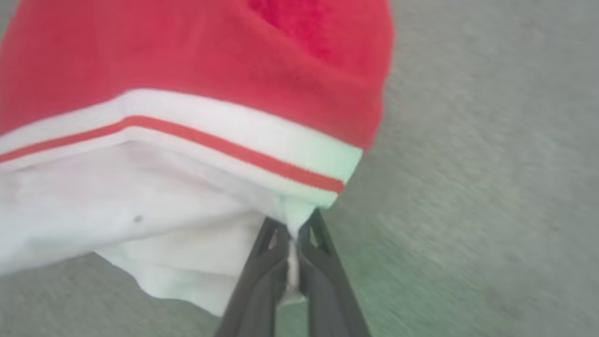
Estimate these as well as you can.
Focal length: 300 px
true distance the spot at column 512, row 126 to the spot at column 541, row 34 = 71 mm
d(the spot at column 425, row 243, the spot at column 444, row 296) = 22 mm
the spot at column 425, row 243 depth from viewpoint = 132 mm
lens-to-spot at column 552, row 190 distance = 144 mm
estimated depth of the spot at column 541, row 34 = 173 mm
farther from lens, the spot at column 512, row 126 or the spot at column 444, row 296 = the spot at column 512, row 126
measured depth of the spot at column 384, row 196 = 135 mm
